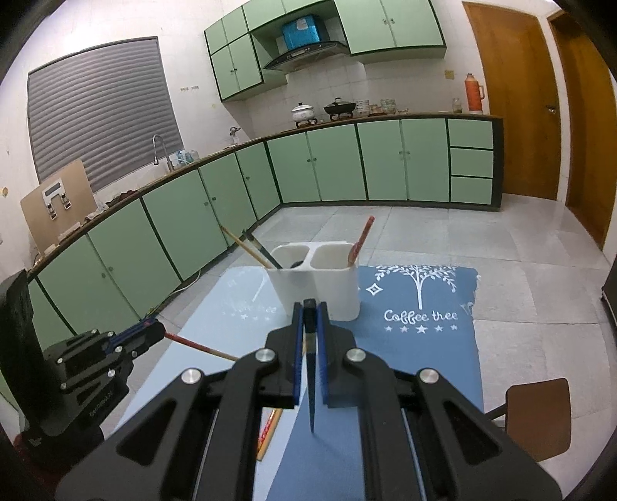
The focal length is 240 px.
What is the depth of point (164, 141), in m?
1.714
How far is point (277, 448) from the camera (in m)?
0.230
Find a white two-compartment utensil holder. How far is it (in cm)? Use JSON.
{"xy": [324, 277], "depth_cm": 35.0}
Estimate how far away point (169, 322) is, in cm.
128.0
